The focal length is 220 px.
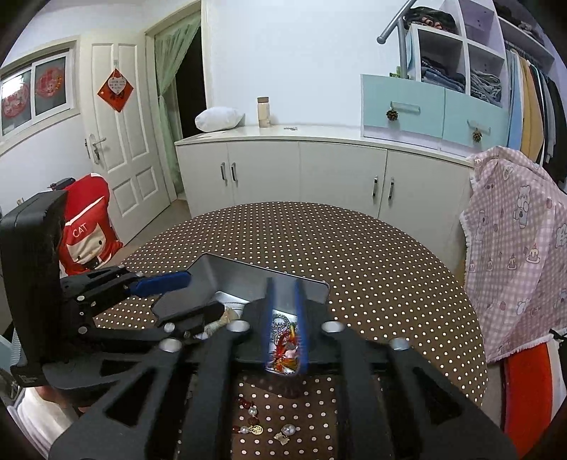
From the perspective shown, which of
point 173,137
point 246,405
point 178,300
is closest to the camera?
point 246,405

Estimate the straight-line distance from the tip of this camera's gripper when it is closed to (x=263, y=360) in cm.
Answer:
6.8

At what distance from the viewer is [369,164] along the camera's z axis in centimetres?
80.5

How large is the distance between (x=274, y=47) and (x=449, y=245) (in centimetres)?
149.1

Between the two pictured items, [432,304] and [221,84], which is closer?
[432,304]

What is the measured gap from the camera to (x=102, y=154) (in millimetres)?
1201

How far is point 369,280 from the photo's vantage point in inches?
10.58

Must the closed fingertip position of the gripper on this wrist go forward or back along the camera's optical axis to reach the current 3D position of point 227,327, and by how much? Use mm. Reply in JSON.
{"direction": "back", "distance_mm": 56}

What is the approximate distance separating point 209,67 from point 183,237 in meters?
1.539

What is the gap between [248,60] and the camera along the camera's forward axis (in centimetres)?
111.7

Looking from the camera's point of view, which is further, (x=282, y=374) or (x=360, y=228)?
(x=360, y=228)

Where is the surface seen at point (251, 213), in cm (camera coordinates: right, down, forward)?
(-6.3, -3.4, 43.5)

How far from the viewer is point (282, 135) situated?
0.896m

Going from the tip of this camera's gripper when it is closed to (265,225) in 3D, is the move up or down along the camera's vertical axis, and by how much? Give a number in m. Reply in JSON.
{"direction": "up", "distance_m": 0.047}

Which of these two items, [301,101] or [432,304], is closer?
[432,304]

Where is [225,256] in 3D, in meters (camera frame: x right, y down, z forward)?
(-0.088, 0.039, 0.329)

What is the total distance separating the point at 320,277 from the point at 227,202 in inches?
39.76

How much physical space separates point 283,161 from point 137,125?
62.67 inches

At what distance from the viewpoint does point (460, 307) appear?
20.0 cm

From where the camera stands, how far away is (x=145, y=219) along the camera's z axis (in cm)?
180.8

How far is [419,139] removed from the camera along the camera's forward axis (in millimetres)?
746

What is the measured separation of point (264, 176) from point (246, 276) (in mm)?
858

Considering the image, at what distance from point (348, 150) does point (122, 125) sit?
1806 mm

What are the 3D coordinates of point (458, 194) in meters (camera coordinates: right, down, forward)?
(0.731, -0.151, 0.690)

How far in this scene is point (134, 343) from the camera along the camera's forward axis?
8.9cm

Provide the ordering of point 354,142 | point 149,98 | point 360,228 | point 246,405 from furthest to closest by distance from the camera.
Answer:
point 149,98 > point 354,142 > point 360,228 > point 246,405

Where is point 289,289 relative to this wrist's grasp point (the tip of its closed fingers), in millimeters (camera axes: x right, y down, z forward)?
(5, 20, 78)
